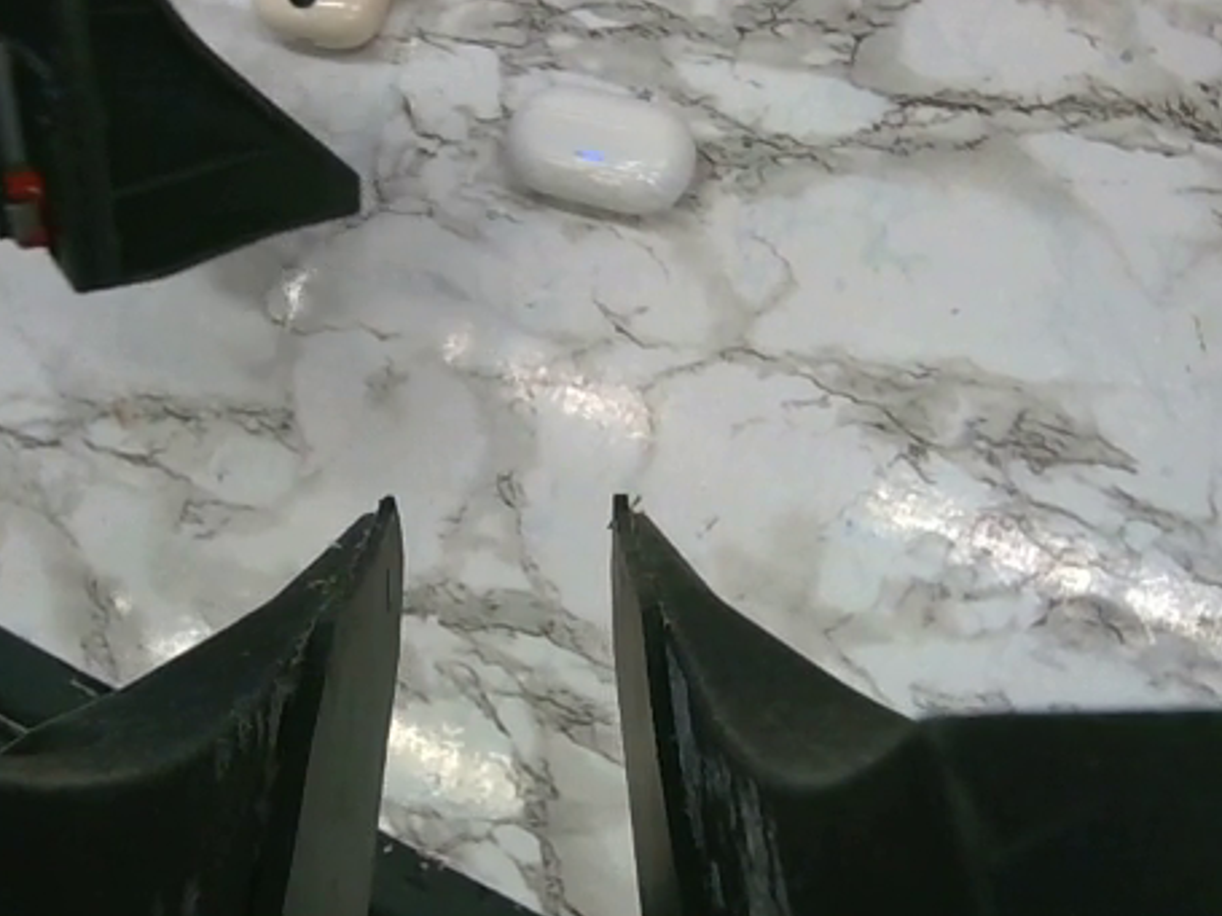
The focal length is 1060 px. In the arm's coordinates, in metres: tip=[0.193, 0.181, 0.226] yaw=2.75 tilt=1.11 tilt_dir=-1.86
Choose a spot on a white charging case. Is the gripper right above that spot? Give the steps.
White charging case: at (613, 154)
Where the gripper would land: (654, 606)
Error right in the picture: about -0.008 m
Error up in the picture: about 0.157 m
Picture right, in the arm's axes = (cos(yaw), sin(yaw)) = (cos(2.75), sin(2.75)) = (-0.924, 0.382)
Picture up, in the arm's axes = (-sin(yaw), cos(yaw)) = (-0.382, -0.924)
Move = error right * picture right + error up * picture up = -0.008 * (-0.924, 0.382) + 0.157 * (-0.382, -0.924) = (-0.053, -0.148) m
Target = tip + move = (0.193, 0.181) + (-0.053, -0.148) = (0.140, 0.033) m
Length of the move = sqrt((-0.053)^2 + (-0.148)^2) = 0.157 m
Lined up (within 0.02 m)? 0.157 >= 0.02, so no
